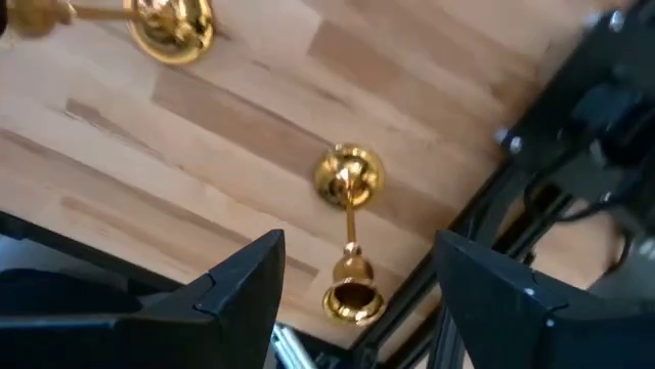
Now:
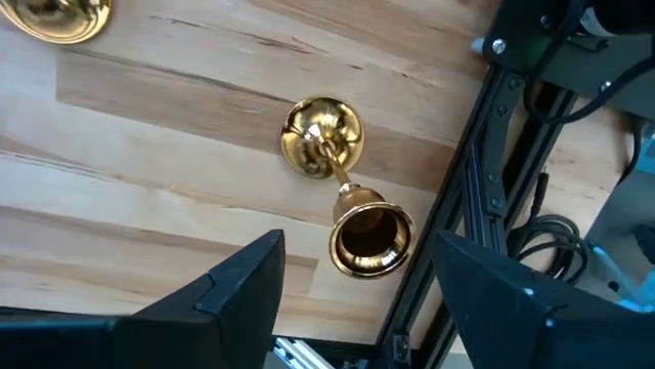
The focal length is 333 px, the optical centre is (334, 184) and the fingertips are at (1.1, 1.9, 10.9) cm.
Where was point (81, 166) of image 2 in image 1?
[155, 152]
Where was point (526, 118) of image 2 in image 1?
[523, 209]
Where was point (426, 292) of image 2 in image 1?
[406, 317]
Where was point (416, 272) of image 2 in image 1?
[400, 299]
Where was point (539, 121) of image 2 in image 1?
[533, 215]
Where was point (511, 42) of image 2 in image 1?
[525, 148]
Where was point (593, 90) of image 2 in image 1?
[593, 196]
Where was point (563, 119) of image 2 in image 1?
[556, 218]
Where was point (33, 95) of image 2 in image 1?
[133, 94]
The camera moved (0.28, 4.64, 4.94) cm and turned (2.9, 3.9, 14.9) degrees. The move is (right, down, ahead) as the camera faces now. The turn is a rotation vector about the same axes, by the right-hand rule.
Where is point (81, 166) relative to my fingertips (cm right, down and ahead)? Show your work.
Same point in image 1: (155, 152)
Lens distortion: small
With the camera's turn undone = (155, 152) rotated by (-2.9, -3.9, -14.9) degrees = (125, 220)
Parallax in y = 220 - 166 = 54 px
Pixels from centre = 220 - 184 = 36 px
Depth = (focal length * move down - pixels from centre * move ahead) / parallax = (333 * 4.64 - 36 * 4.94) / 54 = (1545.12 - 177.84) / 54 = 1367.28 / 54 = 25.3 cm
Right of the camera: about -19.5 cm
Down from the camera: about -1.4 cm
From the fingertips = (right, down, depth) - fingertips = (-19.5, -1.4, 25.3) - (1.1, 1.9, 10.9) = (-20.6, -3.3, 14.4) cm
If I closed now, would that point be between the fingertips? no
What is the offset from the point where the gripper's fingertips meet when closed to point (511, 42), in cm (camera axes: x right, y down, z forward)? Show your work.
Same point in image 1: (525, 148)
Lens distortion: small
With the camera's turn undone = (525, 148) rotated by (-2.9, -3.9, -14.9) degrees = (482, 123)
Parallax in y = 123 - 42 = 81 px
Pixels from centre = 123 - 184 = -61 px
Depth = (focal length * move down - pixels from centre * move ahead) / parallax = (333 * 4.64 - (-61) * 4.94) / 81 = (1545.12 - (-301.34)) / 81 = 1846.46 / 81 = 22.8 cm
Right of the camera = (x - centre x) * depth / focal length = (511 - 334) * 22.8 / 333 = 12.1 cm
Down from the camera = (y - centre y) * depth / focal length = (42 - 184) * 22.8 / 333 = -9.7 cm
From the fingertips = (right, down, depth) - fingertips = (12.1, -9.7, 22.8) - (1.1, 1.9, 10.9) = (11.0, -11.6, 11.9) cm
If I closed now, would that point be between the fingertips? no
